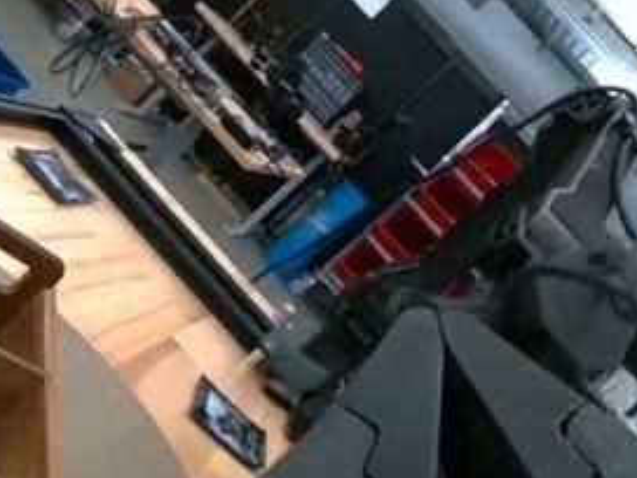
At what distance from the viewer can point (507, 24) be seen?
14.160 feet

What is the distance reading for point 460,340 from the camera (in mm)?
92

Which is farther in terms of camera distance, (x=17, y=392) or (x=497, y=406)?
(x=17, y=392)

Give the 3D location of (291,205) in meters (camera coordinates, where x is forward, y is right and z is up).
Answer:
(4.096, -0.136, 0.184)

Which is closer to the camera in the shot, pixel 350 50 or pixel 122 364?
pixel 122 364

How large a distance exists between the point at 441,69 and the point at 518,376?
438.3 cm

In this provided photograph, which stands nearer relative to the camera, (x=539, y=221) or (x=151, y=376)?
(x=539, y=221)

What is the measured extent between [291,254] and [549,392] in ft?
13.108

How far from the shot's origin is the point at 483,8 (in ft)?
14.205

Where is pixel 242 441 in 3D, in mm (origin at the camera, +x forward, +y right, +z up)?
(600, -58, -157)

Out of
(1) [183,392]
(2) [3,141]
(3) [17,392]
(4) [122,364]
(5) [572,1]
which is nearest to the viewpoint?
(3) [17,392]

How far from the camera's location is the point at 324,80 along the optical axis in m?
4.175

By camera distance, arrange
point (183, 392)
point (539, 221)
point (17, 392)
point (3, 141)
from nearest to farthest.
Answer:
point (17, 392) → point (539, 221) → point (183, 392) → point (3, 141)

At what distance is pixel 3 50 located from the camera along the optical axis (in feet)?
9.917

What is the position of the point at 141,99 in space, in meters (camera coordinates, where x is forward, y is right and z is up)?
(3.845, -0.878, 0.700)

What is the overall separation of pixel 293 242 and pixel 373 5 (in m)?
1.451

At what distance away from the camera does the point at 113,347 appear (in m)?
0.556

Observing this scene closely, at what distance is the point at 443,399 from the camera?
0.273 ft

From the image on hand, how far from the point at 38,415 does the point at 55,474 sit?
0.119 feet

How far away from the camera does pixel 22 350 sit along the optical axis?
1.305ft

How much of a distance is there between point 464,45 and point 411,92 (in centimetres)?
44.1

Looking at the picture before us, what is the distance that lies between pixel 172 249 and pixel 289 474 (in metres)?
0.727

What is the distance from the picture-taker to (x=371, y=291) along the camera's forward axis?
2.412 feet
